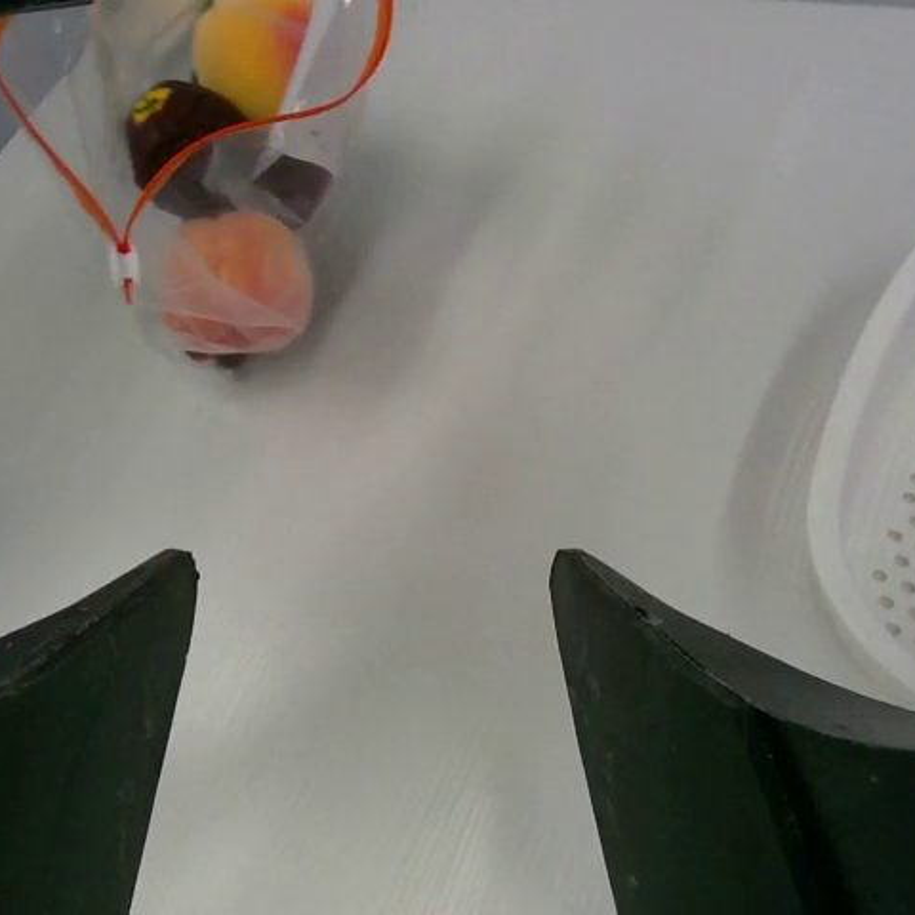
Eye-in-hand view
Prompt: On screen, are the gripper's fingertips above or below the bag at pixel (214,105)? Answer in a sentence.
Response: In the photo, the gripper's fingertips are below the bag at pixel (214,105).

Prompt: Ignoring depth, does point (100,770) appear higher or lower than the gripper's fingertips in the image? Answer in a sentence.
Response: Point (100,770) is lower in the image.

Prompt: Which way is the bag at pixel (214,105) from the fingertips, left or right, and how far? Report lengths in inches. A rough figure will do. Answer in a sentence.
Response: Centering the tool tip on the bag at pixel (214,105) calls for a sideways translation of 3 inches to the left.

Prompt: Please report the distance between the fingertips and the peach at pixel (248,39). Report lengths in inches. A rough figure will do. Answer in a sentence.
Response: Distance from the claw tips to the peach at pixel (248,39) is estimated at 12 inches.

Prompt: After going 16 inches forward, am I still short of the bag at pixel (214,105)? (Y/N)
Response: N.

